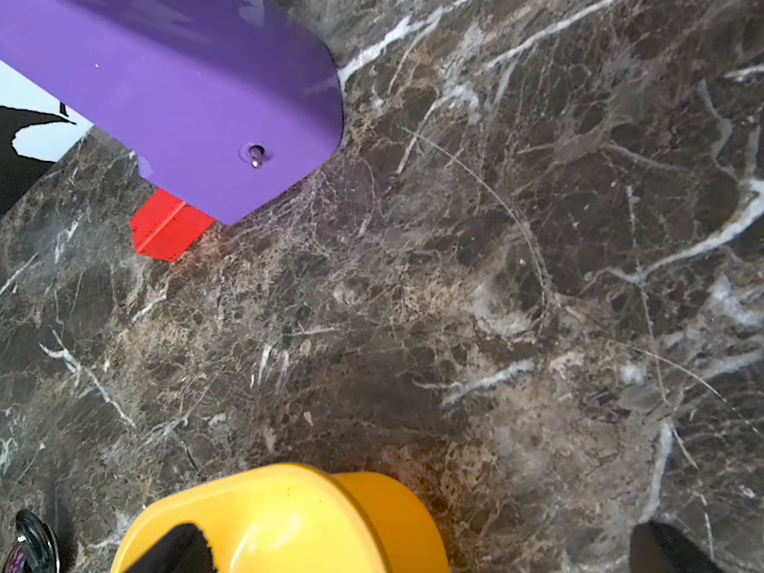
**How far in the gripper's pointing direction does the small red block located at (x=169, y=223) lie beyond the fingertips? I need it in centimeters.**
24.0 cm

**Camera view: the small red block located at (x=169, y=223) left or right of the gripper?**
Left

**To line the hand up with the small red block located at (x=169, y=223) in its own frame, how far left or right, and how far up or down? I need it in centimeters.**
16.8 cm to the left, 3.6 cm down

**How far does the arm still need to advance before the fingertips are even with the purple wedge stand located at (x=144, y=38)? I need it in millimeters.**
168 mm

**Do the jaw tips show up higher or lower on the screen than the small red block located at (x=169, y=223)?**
Lower

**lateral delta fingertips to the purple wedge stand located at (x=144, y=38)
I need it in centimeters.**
12.0 cm to the left

